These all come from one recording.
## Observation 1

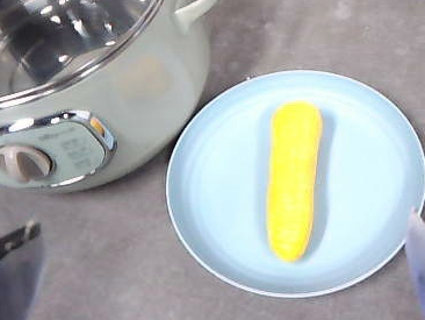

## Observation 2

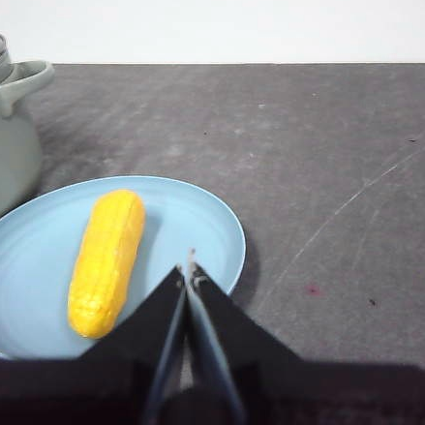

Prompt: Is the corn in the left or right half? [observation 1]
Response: right

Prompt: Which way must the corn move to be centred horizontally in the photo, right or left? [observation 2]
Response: right

